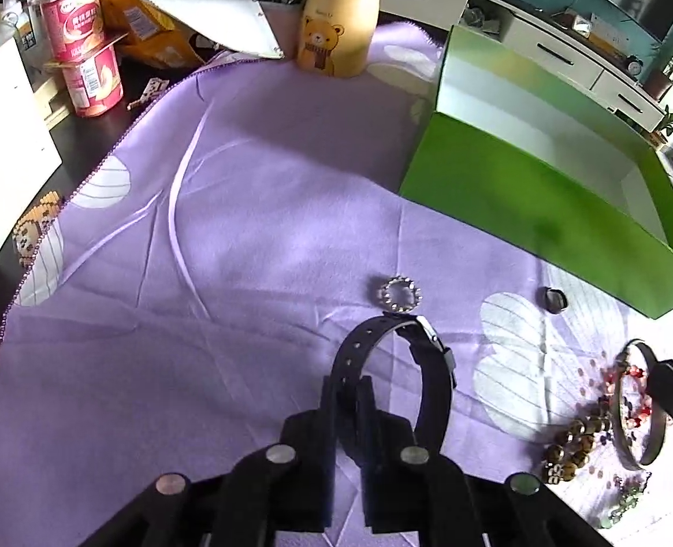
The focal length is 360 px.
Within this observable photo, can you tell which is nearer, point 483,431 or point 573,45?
point 483,431

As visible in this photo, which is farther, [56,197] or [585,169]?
[585,169]

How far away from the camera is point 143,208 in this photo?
0.197 meters

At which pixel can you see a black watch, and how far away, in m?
(426, 368), 0.146 m

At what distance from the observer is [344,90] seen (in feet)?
0.969

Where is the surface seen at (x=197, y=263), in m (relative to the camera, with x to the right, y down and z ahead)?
(-0.076, -0.006, 0.185)

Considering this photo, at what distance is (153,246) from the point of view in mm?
185

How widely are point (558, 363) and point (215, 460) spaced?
8.25 inches

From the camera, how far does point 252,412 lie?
15.2cm

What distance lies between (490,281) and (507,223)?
43 millimetres

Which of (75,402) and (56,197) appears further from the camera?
(56,197)

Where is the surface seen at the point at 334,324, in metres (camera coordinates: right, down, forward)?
(-0.001, 0.026, 0.181)

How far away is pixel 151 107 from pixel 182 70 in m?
0.073

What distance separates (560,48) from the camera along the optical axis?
1.288m

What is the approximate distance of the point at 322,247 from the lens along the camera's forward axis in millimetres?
204

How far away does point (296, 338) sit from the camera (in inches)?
6.86

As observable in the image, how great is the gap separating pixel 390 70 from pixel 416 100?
0.062 m

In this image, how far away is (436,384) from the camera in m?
0.142
